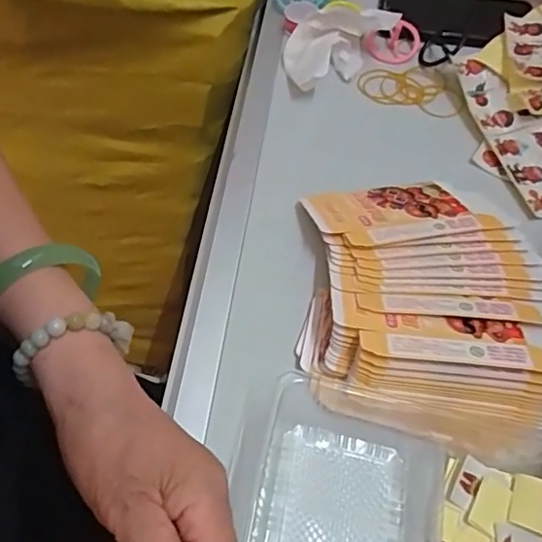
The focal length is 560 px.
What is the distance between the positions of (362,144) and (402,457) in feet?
1.041

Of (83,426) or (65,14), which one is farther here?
(65,14)

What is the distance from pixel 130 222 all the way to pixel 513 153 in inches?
20.27

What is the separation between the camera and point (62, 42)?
616mm

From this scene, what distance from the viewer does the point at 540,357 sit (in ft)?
1.184

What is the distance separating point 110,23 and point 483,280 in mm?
462

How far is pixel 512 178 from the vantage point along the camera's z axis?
500 mm

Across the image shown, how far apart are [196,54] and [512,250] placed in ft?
1.271

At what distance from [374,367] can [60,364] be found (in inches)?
7.55

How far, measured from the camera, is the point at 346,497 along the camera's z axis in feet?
1.190

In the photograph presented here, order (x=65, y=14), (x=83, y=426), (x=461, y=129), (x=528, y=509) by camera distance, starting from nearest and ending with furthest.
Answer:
(x=83, y=426) < (x=528, y=509) < (x=461, y=129) < (x=65, y=14)

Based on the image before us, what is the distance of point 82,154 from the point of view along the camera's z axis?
741 millimetres

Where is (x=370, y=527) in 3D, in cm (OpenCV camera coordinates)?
(5.8, 15.5, 35.6)

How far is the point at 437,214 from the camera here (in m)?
0.447

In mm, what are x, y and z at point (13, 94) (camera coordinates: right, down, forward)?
(-325, -222, 672)

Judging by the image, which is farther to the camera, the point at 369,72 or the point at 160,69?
the point at 160,69

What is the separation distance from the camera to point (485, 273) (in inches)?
16.14

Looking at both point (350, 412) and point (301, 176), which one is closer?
point (350, 412)

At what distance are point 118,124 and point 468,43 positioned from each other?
0.416 metres

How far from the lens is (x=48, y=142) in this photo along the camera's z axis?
72.7cm

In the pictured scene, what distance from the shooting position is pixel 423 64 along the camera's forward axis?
0.579 metres

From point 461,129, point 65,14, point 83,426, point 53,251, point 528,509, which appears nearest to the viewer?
point 83,426

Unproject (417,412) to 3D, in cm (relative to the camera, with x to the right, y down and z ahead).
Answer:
(9.0, 8.8, 37.1)
